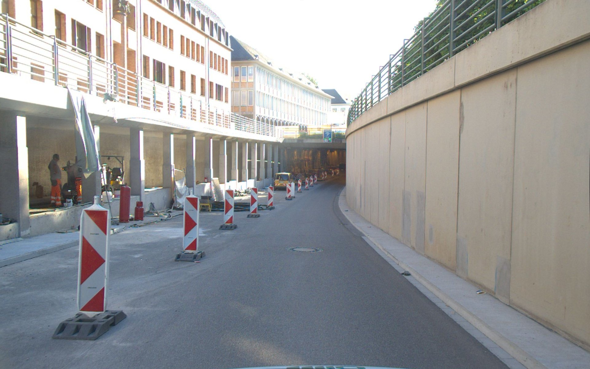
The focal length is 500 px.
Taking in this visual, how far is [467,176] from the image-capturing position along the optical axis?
7.58 metres

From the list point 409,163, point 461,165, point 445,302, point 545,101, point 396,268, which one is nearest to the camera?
point 545,101

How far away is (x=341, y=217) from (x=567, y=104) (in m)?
16.8

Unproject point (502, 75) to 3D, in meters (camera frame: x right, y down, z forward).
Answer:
(2.59, -1.29, 6.35)

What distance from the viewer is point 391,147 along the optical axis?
1382 centimetres

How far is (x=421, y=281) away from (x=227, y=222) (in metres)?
8.93

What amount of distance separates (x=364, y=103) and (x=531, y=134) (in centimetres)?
1581

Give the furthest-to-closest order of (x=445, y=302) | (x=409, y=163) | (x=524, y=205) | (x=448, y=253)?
(x=409, y=163) → (x=448, y=253) → (x=445, y=302) → (x=524, y=205)

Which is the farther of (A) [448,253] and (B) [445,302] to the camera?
(A) [448,253]

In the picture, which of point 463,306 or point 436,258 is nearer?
point 463,306

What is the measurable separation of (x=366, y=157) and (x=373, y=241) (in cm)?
704

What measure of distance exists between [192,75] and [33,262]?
173 feet

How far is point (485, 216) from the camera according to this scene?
6849 mm

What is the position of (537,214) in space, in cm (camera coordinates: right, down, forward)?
(259, 34, 539)

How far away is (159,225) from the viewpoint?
15.8 metres

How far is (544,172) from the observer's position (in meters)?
5.25

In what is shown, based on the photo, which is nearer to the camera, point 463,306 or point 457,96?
point 463,306

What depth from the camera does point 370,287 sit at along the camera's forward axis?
288 inches

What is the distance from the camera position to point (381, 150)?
51.5 ft

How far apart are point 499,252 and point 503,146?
1295 mm

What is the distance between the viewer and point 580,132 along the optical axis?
4.60m

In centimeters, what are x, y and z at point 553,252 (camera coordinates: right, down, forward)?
(257, 69, 503)

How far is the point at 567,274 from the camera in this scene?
189 inches
